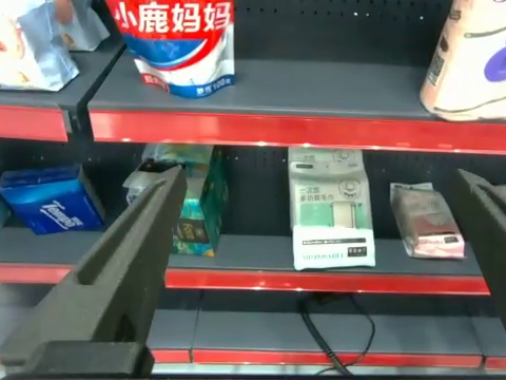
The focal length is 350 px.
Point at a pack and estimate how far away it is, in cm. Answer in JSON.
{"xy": [176, 31], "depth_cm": 39.1}
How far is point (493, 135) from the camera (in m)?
0.44
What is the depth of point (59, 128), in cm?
41.9
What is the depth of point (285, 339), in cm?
95.3
